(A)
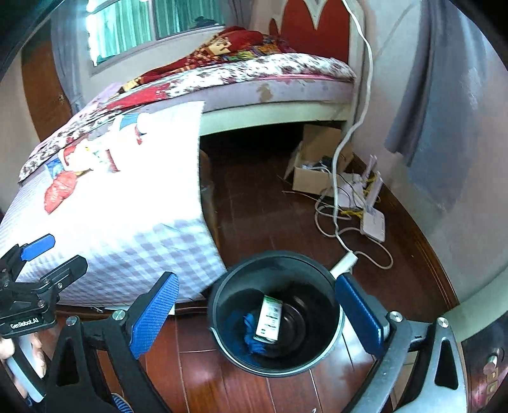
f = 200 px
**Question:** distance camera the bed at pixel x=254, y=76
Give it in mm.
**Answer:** 581 millimeters

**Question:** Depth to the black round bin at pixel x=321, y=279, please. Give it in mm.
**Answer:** 350 millimeters

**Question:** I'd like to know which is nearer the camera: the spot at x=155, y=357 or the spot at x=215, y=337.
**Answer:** the spot at x=215, y=337

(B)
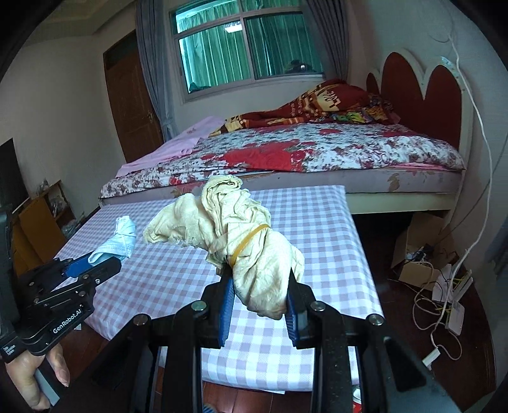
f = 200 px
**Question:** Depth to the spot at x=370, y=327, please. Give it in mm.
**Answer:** 61 millimeters

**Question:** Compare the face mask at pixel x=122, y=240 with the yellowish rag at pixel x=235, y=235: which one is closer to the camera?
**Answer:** the yellowish rag

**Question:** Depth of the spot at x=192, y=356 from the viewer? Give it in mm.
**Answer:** 50 millimeters

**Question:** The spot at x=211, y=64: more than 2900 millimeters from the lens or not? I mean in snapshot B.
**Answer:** no

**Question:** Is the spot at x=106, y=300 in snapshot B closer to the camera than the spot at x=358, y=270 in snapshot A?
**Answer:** yes

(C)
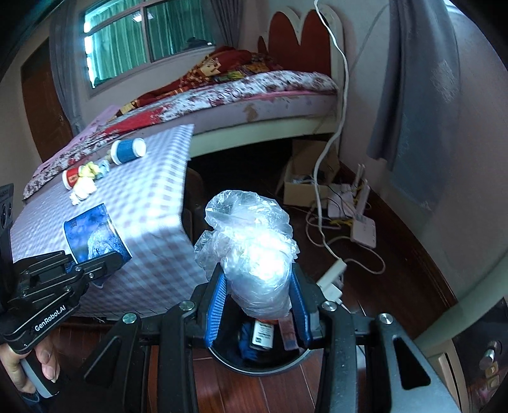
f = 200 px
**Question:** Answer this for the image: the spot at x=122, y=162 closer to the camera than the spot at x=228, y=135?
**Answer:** yes

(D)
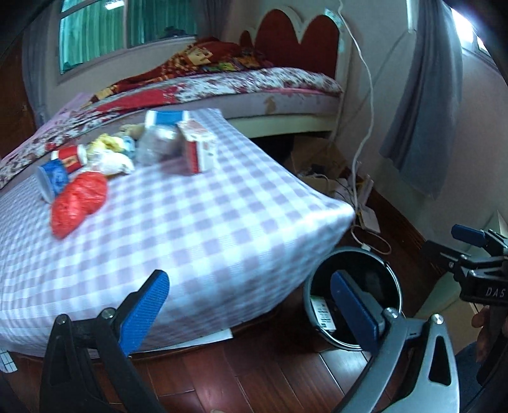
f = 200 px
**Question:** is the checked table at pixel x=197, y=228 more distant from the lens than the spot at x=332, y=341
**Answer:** no

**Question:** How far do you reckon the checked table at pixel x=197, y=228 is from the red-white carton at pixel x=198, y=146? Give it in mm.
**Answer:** 107 millimeters

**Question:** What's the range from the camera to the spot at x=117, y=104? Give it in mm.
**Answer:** 466 millimeters

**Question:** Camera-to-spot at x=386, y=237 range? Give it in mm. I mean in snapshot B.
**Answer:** 882 millimeters

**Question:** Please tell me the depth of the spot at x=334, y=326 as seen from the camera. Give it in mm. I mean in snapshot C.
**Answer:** 63 millimeters

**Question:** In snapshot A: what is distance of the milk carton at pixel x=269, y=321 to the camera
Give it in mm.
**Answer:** 439 millimeters

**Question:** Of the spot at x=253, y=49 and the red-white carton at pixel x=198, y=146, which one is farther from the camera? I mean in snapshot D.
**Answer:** the spot at x=253, y=49

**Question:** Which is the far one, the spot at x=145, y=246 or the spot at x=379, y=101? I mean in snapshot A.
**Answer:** the spot at x=379, y=101

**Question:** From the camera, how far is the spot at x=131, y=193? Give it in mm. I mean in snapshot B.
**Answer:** 805 millimeters

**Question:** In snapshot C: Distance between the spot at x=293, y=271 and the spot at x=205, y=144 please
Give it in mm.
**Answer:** 768 millimeters

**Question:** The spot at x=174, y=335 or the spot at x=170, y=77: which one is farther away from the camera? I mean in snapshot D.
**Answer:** the spot at x=170, y=77

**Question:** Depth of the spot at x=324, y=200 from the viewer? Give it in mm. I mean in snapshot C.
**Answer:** 805 millimeters

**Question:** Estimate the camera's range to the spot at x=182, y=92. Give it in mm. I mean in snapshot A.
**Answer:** 552 millimeters

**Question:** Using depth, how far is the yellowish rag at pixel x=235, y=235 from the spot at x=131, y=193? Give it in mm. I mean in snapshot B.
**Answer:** 925 millimeters

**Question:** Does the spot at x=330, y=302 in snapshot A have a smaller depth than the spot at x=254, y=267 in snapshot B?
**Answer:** no

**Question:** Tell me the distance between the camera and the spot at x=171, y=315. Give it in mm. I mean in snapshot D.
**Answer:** 167 millimeters

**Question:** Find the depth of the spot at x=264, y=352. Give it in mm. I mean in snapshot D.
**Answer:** 440 millimeters

